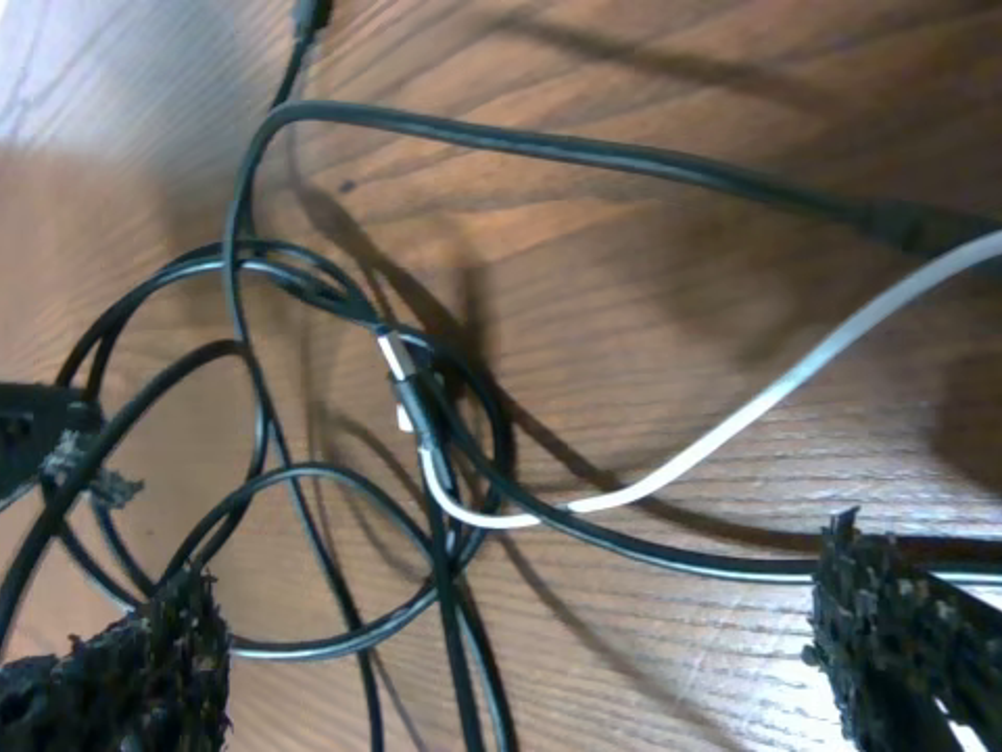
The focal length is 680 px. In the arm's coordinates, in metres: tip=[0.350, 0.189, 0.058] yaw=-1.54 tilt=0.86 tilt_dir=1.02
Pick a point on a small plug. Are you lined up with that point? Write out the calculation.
Small plug: pixel (925, 228)
Where the gripper would land if lowered vertically: (718, 539)
Gap right in the picture ≈ 0.039 m
Gap up in the picture ≈ 0.059 m
Picture right, in the arm's axes = (cos(yaw), sin(yaw)) = (cos(-1.54), sin(-1.54)) = (0.031, -1.000)
Picture up, in the arm's axes = (-sin(yaw), cos(yaw)) = (1.000, 0.031)
Move = gap right × picture right + gap up × picture up = 0.039 × (0.031, -1.000) + 0.059 × (1.000, 0.031) = (0.060, -0.037) m
Goal = tip + move = (0.350, 0.189) + (0.060, -0.037) = (0.410, 0.152) m
Distance to move = √(0.060² + (-0.037)²) = 0.070 m
Lined up (within 0.02 m)? 0.070 ≥ 0.02, so no
